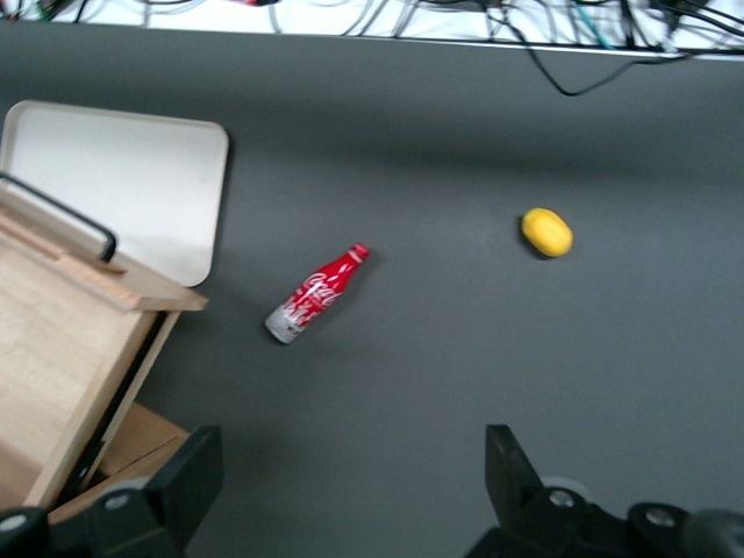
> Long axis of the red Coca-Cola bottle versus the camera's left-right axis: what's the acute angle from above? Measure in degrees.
44°
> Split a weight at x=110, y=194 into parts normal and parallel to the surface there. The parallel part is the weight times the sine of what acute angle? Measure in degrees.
0°
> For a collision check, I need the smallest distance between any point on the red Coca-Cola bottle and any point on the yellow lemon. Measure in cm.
24.2 centimetres
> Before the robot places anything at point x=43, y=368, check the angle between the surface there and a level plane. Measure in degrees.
5°
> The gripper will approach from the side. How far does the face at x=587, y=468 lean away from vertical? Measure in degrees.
90°
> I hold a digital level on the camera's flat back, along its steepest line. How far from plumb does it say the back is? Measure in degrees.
87°
